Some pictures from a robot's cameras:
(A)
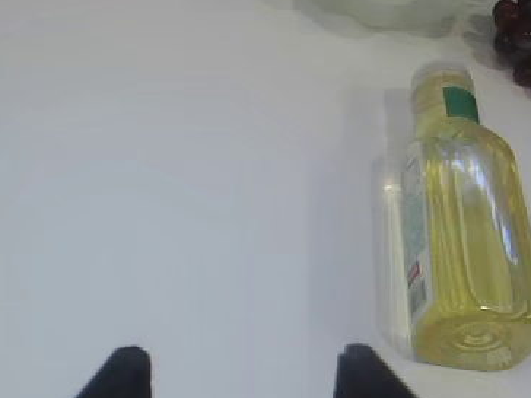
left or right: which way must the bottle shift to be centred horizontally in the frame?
left

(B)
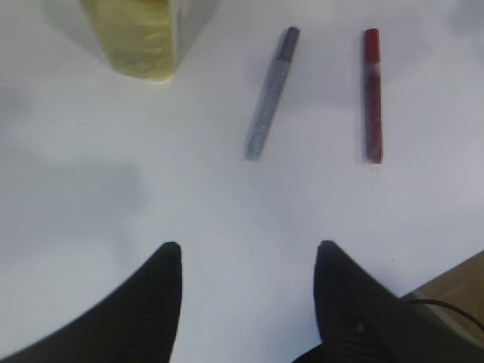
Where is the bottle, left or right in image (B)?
left

